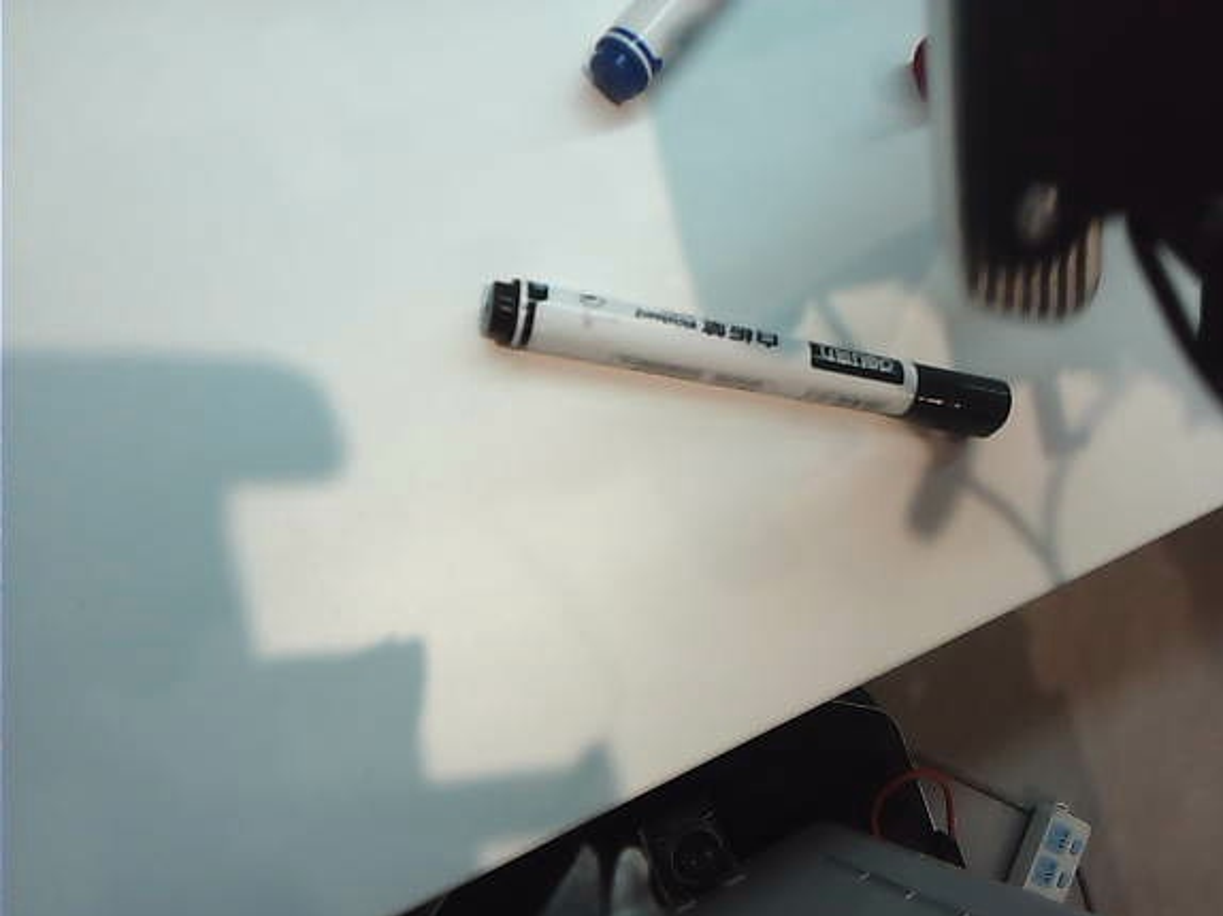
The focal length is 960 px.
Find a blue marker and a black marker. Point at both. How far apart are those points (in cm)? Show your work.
Blue marker: at (618, 62), depth ≈ 23.3 cm
Black marker: at (557, 320), depth ≈ 22.6 cm
Offset across the image ≈ 6.5 cm
Depth offset = 23.3 - 22.6 = 0.7 cm
Straight-line distance = sqrt(offset across the image^2 + depth offset^2) = sqrt(6.5^2 + 0.7^2) = 6.5 cm
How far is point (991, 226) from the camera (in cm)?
14.8
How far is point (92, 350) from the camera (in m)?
0.20
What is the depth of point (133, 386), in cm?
20.6
